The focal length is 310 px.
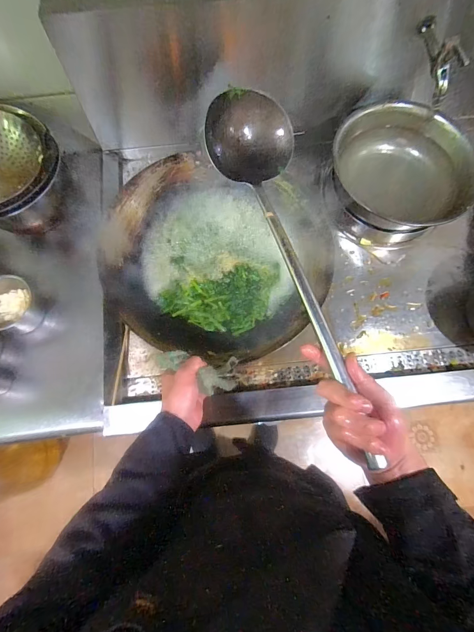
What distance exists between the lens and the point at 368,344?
76.3 centimetres

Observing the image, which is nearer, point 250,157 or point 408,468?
point 408,468

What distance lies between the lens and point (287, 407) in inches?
25.94

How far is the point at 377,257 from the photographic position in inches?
32.44

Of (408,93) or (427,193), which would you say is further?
(408,93)

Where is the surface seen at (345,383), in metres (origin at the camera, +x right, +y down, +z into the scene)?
(0.124, 0.079, 0.359)

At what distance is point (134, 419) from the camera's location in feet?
2.25

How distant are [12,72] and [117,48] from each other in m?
0.25

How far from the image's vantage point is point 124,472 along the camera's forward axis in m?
0.38

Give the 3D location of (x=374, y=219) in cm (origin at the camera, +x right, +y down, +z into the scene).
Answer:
(33.9, -23.9, 79.4)

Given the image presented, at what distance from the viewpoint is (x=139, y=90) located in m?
0.83

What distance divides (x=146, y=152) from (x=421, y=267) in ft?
2.69

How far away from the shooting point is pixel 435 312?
2.584ft

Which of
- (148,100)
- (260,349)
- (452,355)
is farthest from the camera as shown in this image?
(148,100)

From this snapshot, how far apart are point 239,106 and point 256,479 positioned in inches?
20.10

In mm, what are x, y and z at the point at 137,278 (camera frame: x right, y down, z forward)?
(-214, -79, 637)

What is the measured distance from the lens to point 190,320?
0.65 m

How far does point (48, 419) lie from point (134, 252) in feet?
1.41

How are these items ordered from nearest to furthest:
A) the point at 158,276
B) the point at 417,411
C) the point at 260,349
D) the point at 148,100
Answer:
the point at 260,349 < the point at 158,276 < the point at 148,100 < the point at 417,411

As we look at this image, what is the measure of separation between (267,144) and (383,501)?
1.613 feet

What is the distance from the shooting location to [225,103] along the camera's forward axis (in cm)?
39.9

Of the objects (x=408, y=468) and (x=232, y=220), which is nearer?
(x=408, y=468)

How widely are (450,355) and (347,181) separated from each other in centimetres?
50.0
